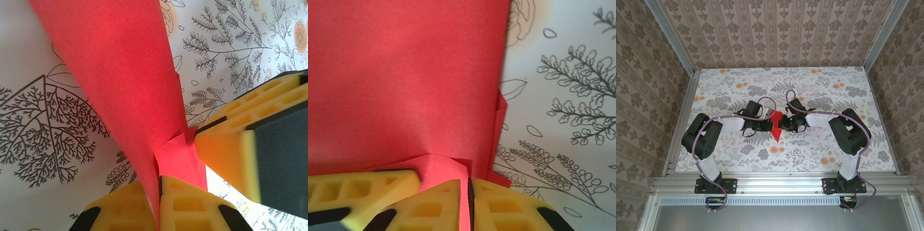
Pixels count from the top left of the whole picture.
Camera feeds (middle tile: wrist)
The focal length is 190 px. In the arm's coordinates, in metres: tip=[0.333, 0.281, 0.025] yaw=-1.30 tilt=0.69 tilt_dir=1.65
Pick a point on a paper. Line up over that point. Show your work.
Paper: pixel (404, 81)
Spot straight below the gripper: (474, 179)
Error right in the image ~ -0.032 m
Error up in the image ~ 0.050 m
Image right, in the arm's axes = (cos(yaw), sin(yaw)) = (cos(-1.30), sin(-1.30)) = (0.267, -0.964)
Image up, in the arm's axes = (-sin(yaw), cos(yaw)) = (0.964, 0.267)
Move = error right * image right + error up * image up = -0.032 * (0.267, -0.964) + 0.050 * (0.964, 0.267) = (0.040, 0.044) m
New position = tip + move = (0.333, 0.281) + (0.040, 0.044) = (0.373, 0.325) m
Length of the move = sqrt(0.040**2 + 0.044**2) = 0.059 m
Lined up before moving (within 0.02 m)? 0.059 >= 0.02, so no
